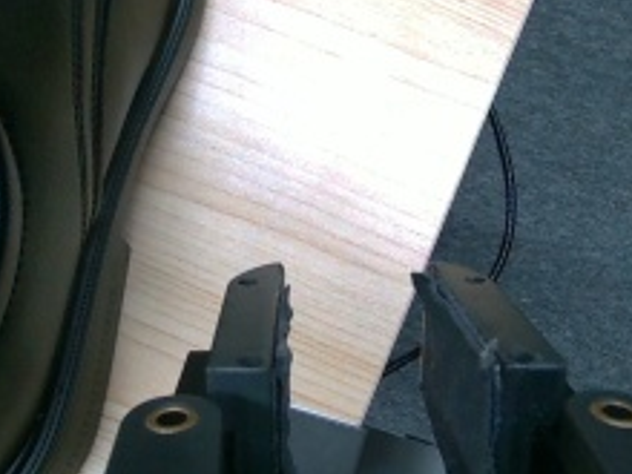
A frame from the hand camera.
Q: Compare the depth of the point at 461,443 and the point at 10,305. Which is farther?
A: The point at 10,305
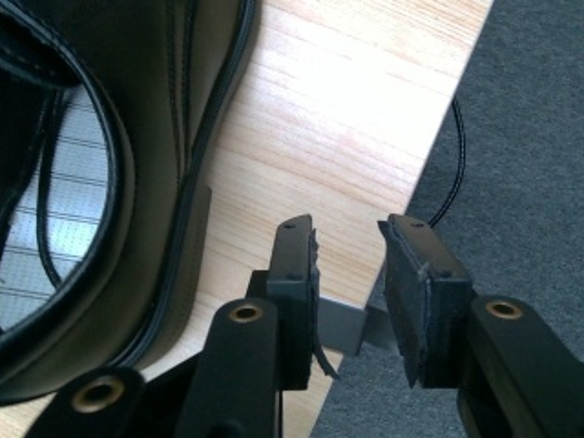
Q: Compare the depth of the point at 387,418 and the point at 364,95. Which is farther?
A: The point at 387,418
